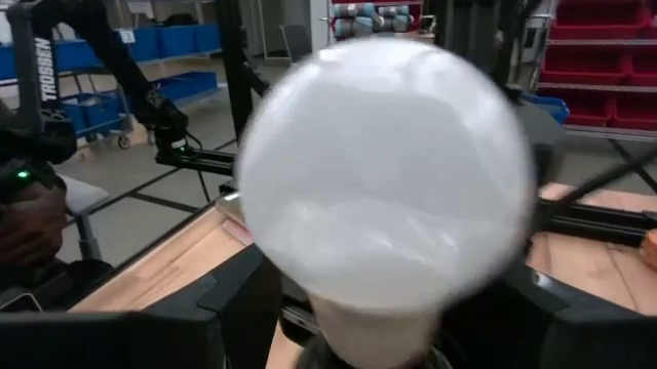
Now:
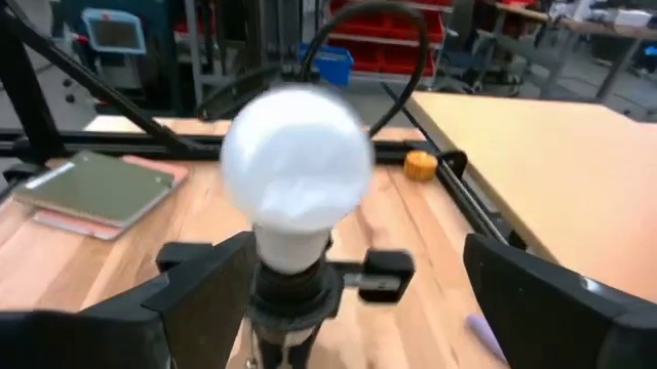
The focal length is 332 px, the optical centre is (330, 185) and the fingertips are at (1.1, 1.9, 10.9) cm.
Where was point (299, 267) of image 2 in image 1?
[373, 364]
